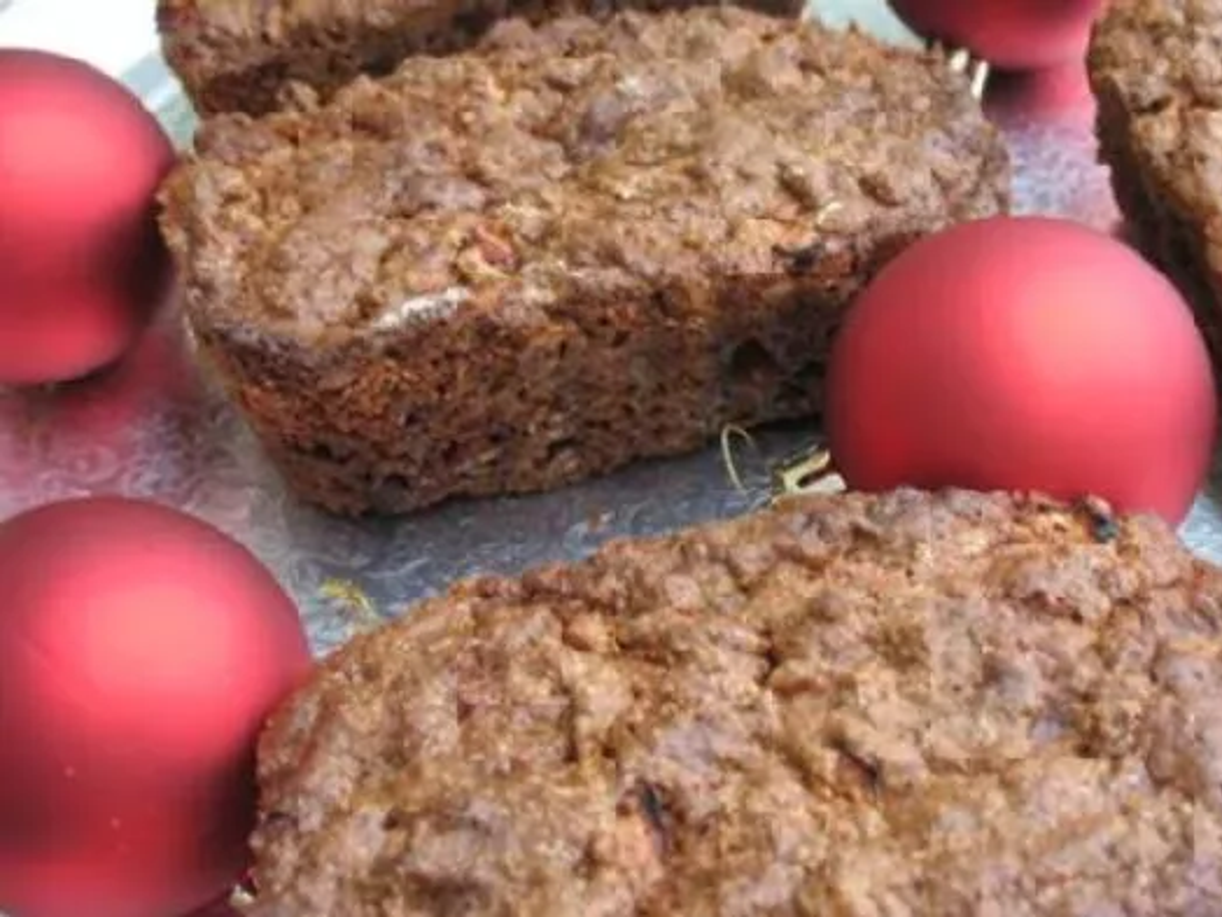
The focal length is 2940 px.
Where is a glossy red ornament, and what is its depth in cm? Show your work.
Pixel: (1022, 372)
Opposite edges: (836, 353), (1213, 390)
Apparent span = sqrt((1213 - 836)^2 + (390 - 353)^2) = 379 px
Physical span: about 6.0 cm
Depth = focal length * physical span / apparent span = 2940 * 6.0 / 379 = 46.5 cm
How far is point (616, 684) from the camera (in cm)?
43.3
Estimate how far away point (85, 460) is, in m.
0.528
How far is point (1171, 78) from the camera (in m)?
0.529
